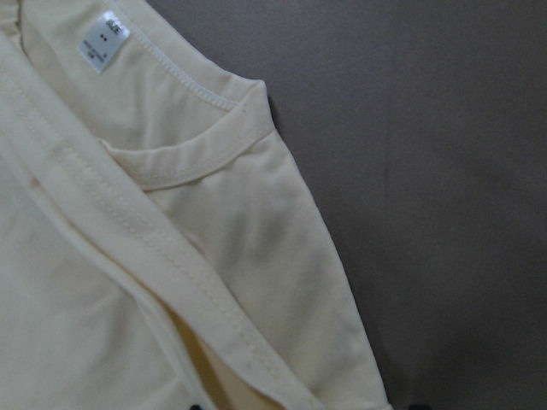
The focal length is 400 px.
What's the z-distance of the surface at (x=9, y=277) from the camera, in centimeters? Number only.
18.6

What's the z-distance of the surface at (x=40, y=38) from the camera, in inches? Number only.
7.8

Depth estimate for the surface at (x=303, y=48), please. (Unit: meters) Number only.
0.168

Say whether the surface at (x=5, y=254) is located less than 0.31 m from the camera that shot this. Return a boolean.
true

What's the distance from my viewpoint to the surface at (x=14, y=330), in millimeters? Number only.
183

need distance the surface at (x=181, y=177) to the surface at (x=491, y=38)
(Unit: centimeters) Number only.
13.5

